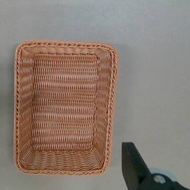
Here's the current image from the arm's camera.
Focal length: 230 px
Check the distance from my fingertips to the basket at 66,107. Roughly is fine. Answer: About 0.44 meters straight-line.
